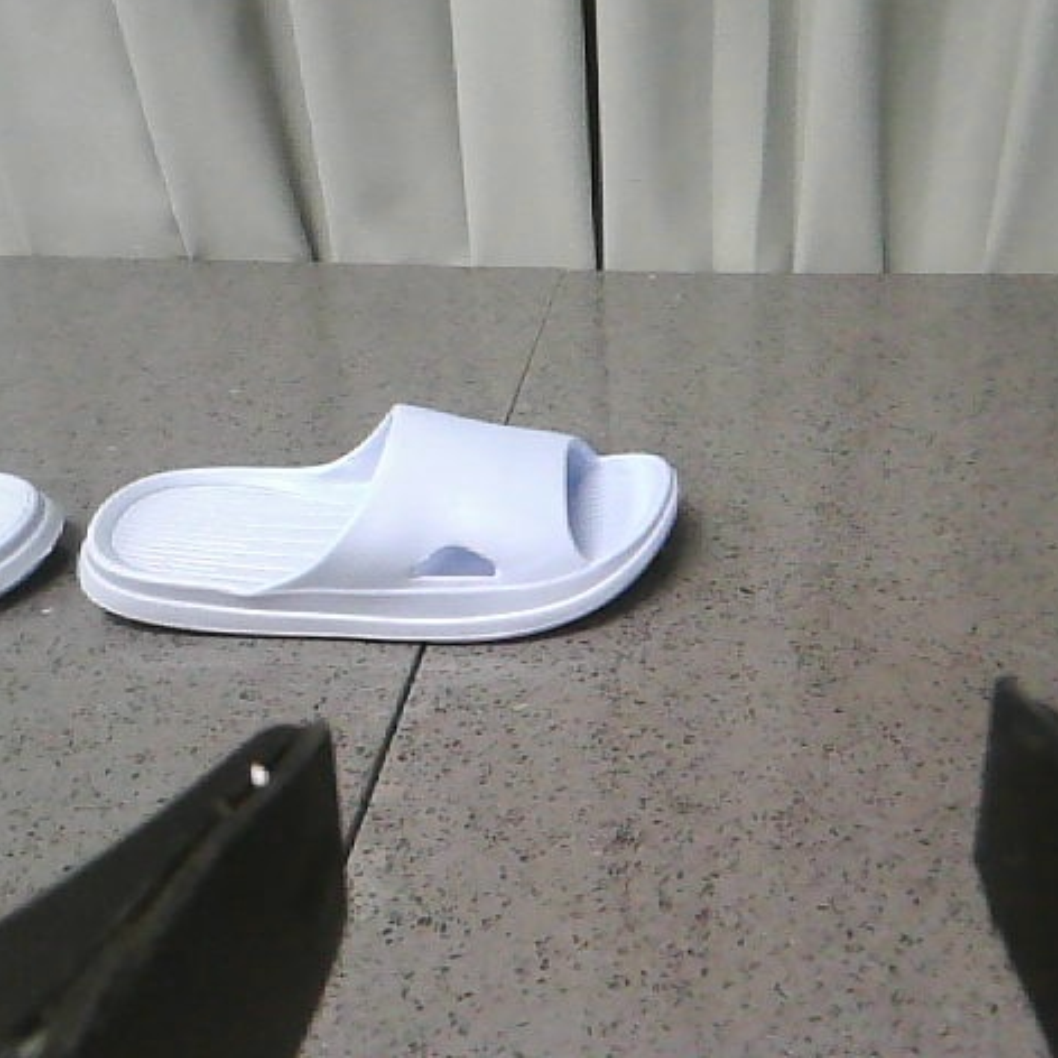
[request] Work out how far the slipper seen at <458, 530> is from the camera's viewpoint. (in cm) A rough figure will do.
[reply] That's 42 centimetres.
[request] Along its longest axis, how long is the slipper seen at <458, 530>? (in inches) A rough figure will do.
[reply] It comes to about 9 inches.
